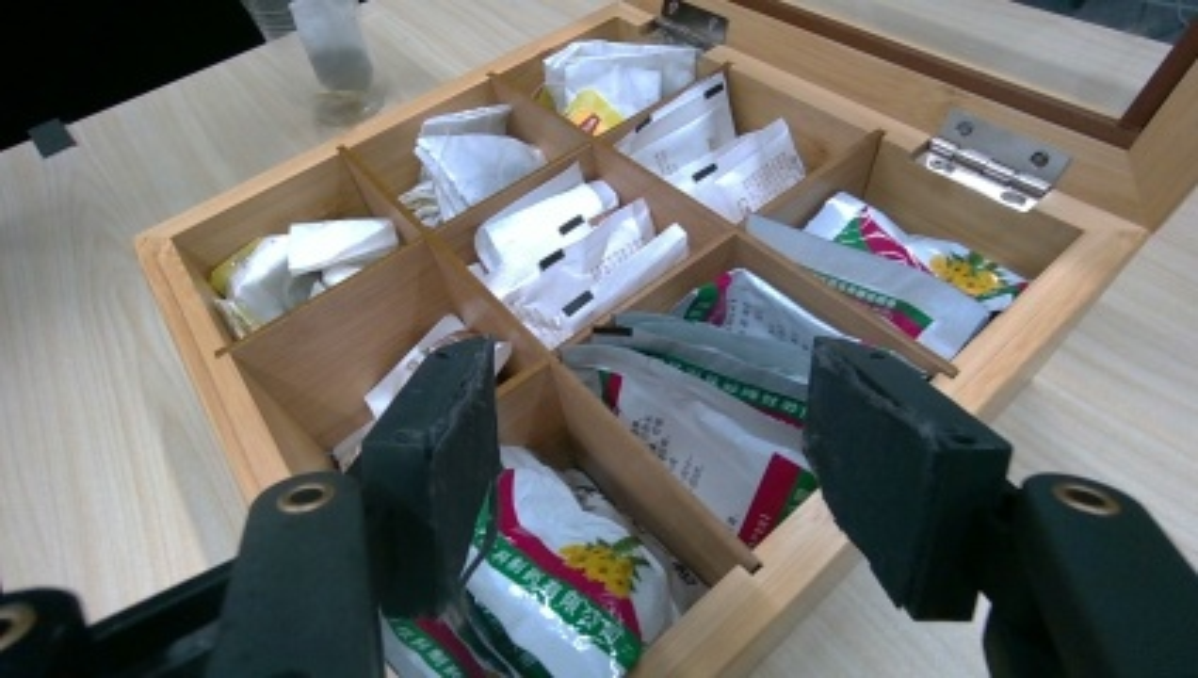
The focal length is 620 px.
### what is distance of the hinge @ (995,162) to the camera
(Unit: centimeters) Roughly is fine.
About 19 centimetres.

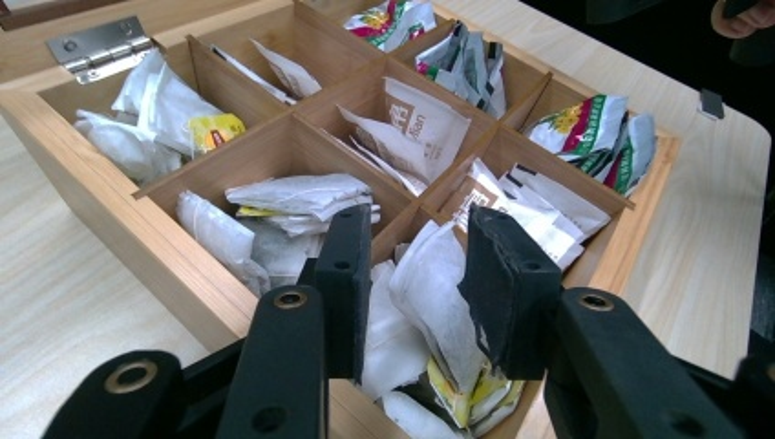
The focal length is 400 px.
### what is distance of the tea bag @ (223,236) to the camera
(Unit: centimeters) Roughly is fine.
About 13 centimetres.

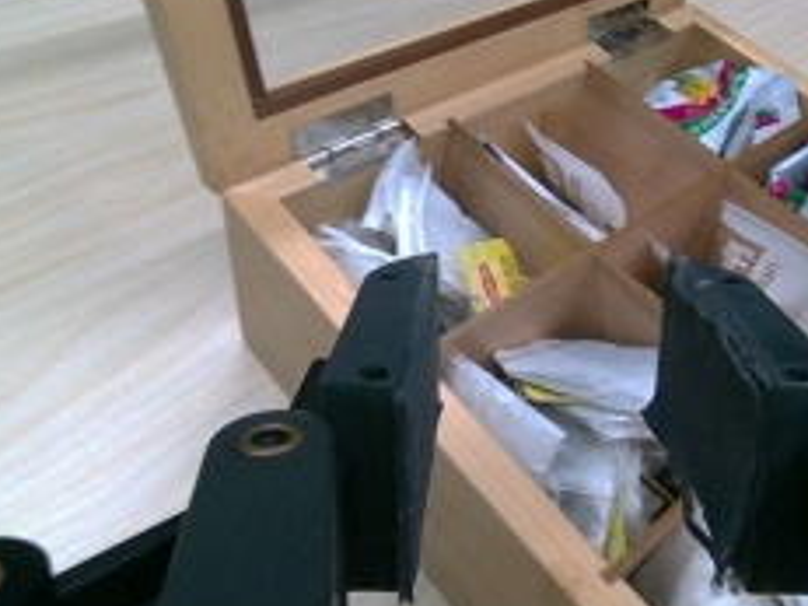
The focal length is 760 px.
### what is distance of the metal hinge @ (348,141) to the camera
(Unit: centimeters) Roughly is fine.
About 25 centimetres.

